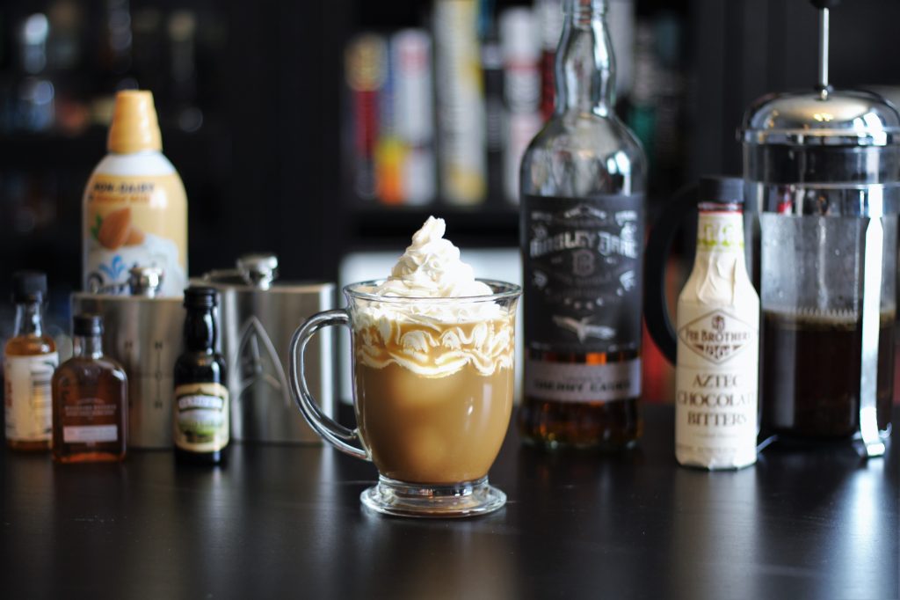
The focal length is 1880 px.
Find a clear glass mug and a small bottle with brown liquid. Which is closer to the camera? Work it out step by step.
Clear glass mug: pixel (421, 395), depth ≈ 108.8 cm
Small bottle with brown liquid: pixel (89, 399), depth ≈ 119.9 cm
Compare the depths: 108.8 < 119.9
Closer to the camera: clear glass mug
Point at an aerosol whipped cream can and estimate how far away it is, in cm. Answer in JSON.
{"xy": [134, 205], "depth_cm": 126.2}
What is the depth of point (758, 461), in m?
1.217
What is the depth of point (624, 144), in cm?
126.1
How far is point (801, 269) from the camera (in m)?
1.226
